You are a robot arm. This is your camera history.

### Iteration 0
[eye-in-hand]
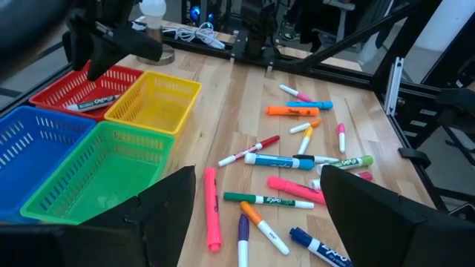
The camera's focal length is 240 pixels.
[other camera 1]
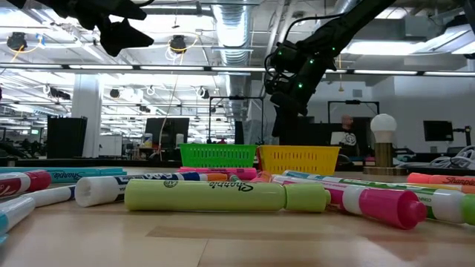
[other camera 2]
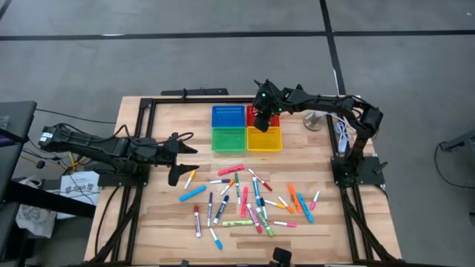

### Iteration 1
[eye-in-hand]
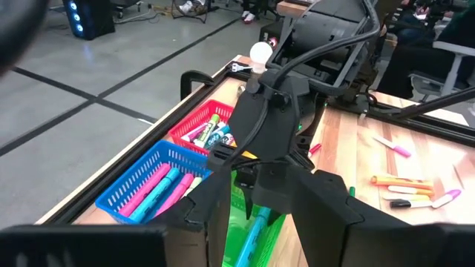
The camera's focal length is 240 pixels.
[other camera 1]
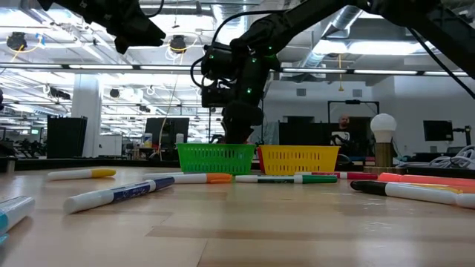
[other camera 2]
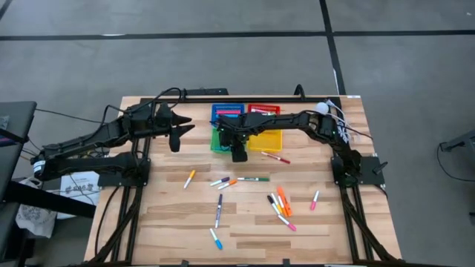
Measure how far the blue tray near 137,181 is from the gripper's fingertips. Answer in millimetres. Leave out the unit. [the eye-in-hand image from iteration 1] 337
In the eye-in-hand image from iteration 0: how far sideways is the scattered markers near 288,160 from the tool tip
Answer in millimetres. right by 74
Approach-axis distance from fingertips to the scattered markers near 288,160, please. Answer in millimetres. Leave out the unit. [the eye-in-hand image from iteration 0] 274
